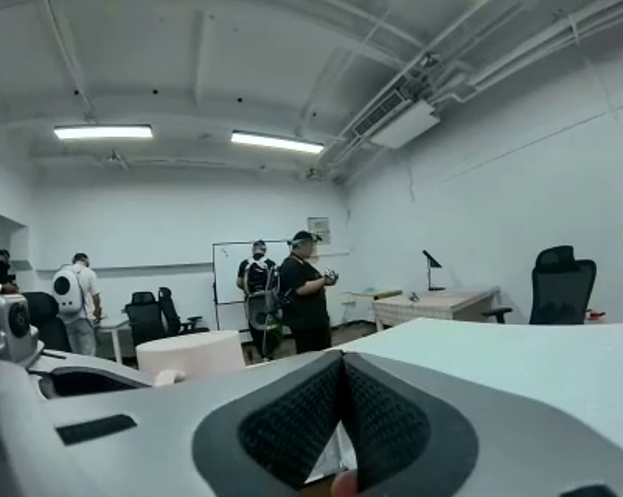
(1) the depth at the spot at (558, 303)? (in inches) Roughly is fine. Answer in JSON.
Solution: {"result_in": 40}
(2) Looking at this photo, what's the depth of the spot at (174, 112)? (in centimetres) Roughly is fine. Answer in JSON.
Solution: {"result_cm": 253}
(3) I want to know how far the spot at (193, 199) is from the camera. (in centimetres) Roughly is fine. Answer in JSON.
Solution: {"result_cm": 367}
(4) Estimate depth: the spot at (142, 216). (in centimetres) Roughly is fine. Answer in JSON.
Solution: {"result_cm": 334}
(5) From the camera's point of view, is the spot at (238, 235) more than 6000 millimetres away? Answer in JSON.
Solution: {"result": false}
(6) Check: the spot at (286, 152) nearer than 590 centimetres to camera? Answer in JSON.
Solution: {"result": true}
